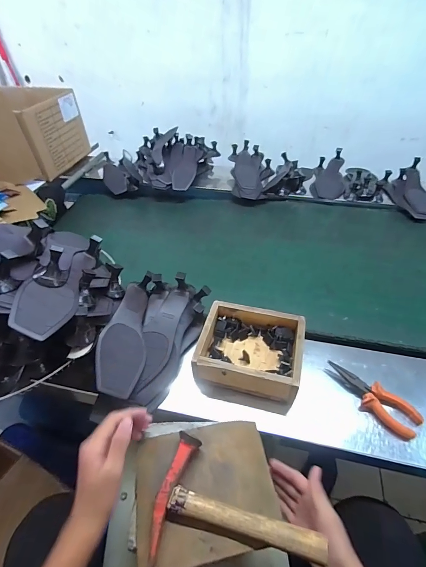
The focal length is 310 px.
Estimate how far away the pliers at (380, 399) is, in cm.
51.9
